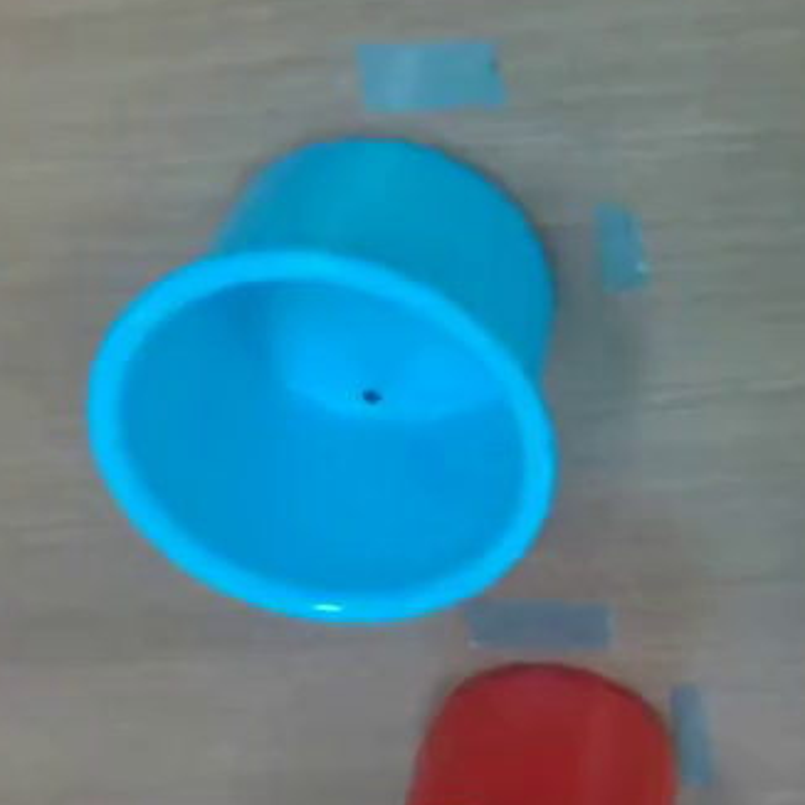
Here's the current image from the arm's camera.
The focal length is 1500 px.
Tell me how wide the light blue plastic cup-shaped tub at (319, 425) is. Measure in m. 0.093 meters
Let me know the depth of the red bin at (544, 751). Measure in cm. 42.4 centimeters
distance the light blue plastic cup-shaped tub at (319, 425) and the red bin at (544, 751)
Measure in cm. 11.4 centimeters
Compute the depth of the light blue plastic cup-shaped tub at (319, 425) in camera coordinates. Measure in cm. 39.3 centimeters
